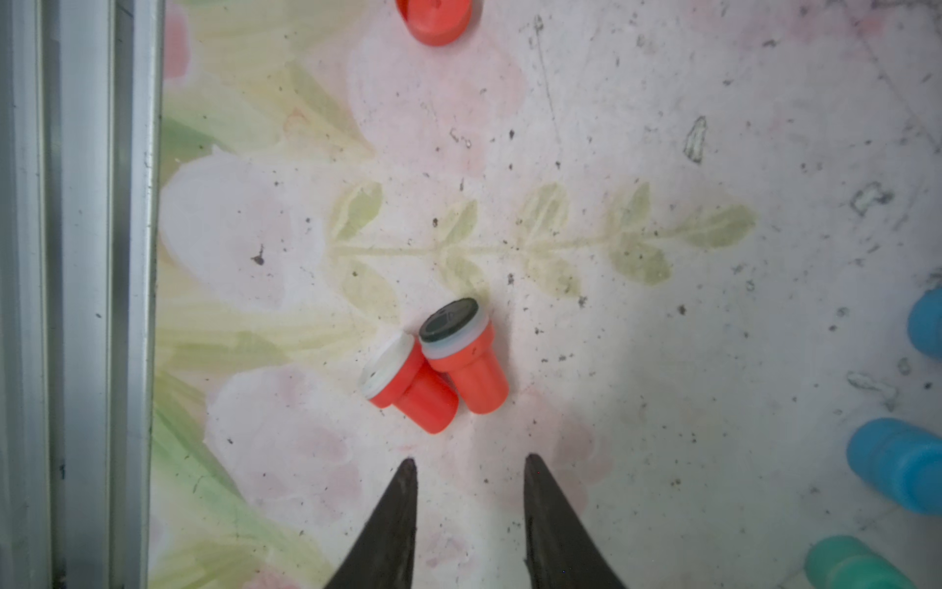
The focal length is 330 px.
Move the end effector until it points at the black-faced stamp near (469, 371) — how far in each direction, sideways and vertical? 0.0 centimeters to the right; 1.3 centimeters up.
How much farther forward along the gripper's pointing direction is the black-faced stamp near (469, 371) than the fingertips? Approx. 2.7 centimeters.
Which horizontal and vertical shift centers the end effector on the white-faced stamp near (408, 388)? 2.1 centimeters to the left; 0.7 centimeters up.
